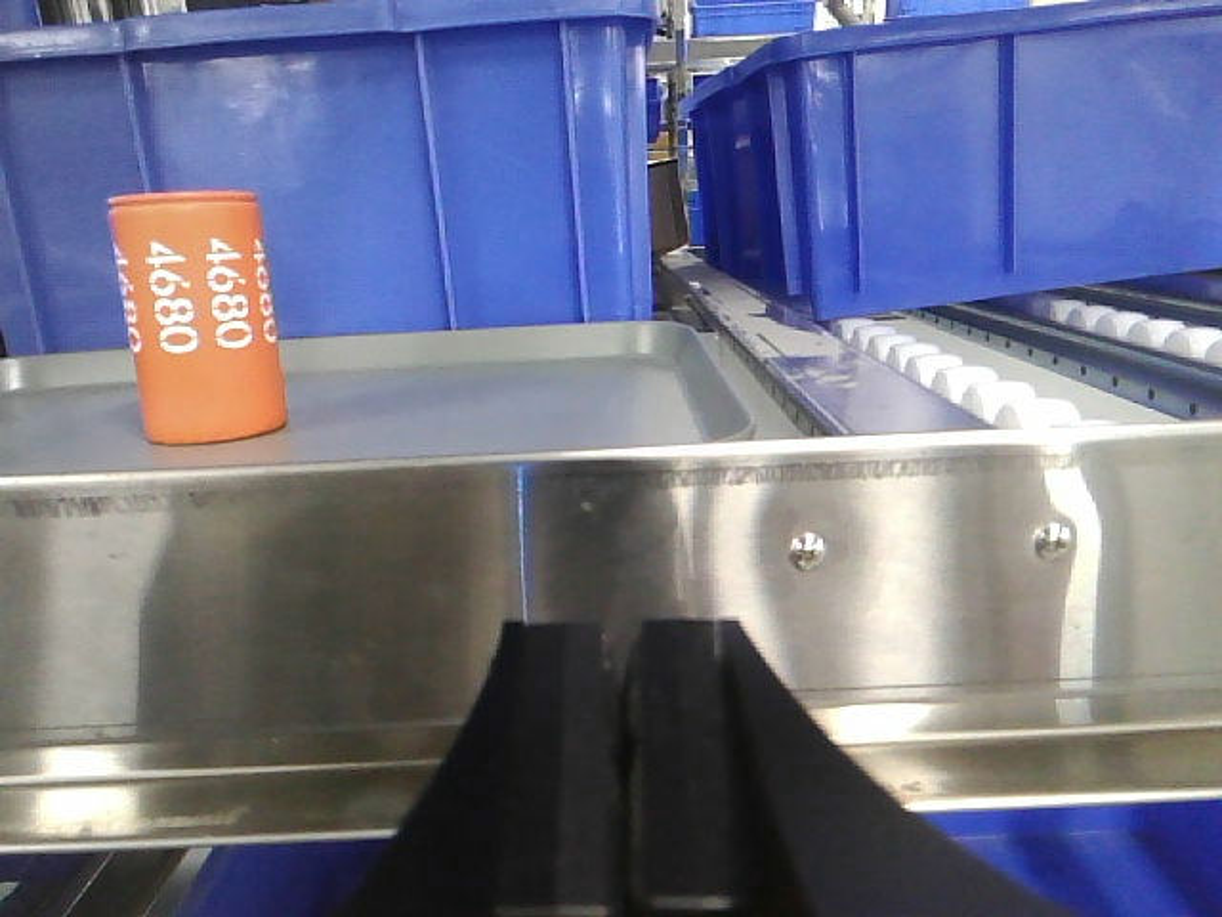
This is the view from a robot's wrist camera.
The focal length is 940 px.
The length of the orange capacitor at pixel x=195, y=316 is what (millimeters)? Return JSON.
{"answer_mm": 85}
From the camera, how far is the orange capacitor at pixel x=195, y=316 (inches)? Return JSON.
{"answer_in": 12.5}
